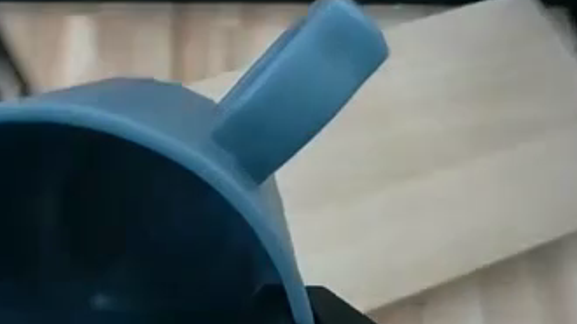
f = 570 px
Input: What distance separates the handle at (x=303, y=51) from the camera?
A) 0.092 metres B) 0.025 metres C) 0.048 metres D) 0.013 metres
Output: A) 0.092 metres
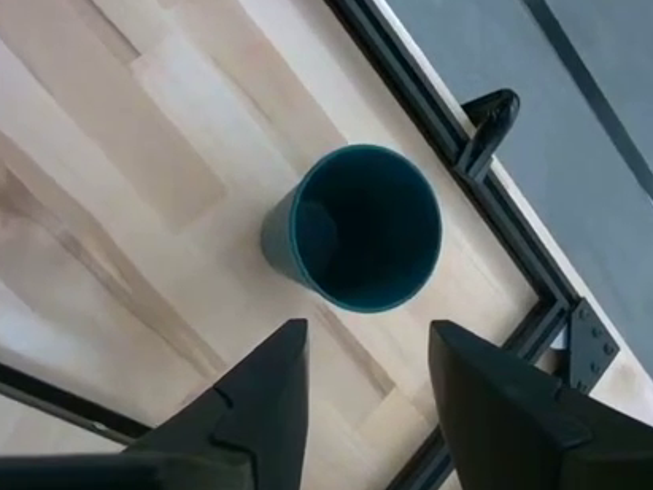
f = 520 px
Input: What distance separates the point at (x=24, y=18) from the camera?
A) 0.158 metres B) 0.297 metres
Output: B) 0.297 metres
